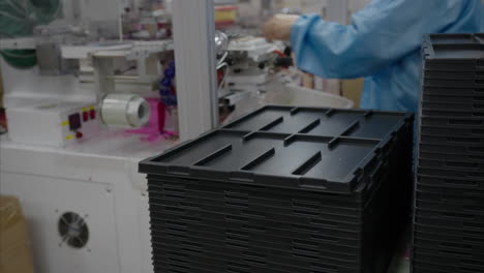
Question: Along the viewing direction, how far away is the black plastic tray at pixel column 289, row 148?
1) 4.4 ft
2) 7.9 ft
Answer: 1

Question: How far is the black plastic tray at pixel column 289, row 148 to the fan grille at pixel column 73, row 230?
1) 2.9 ft
2) 1.1 ft
3) 1.8 ft
4) 0.6 ft
Answer: 1

Question: What distance separates the fan grille from the camera?
1) 6.6 ft
2) 10.4 ft
Answer: 1

Question: From where this photo was taken, how far away is the surface at column 165, row 26?
1) 3.3 ft
2) 6.7 ft
Answer: 2

Question: Okay, the surface at column 197, row 233 versus the surface at column 259, row 67: which one's closer to the camera?
1) the surface at column 197, row 233
2) the surface at column 259, row 67
Answer: 1

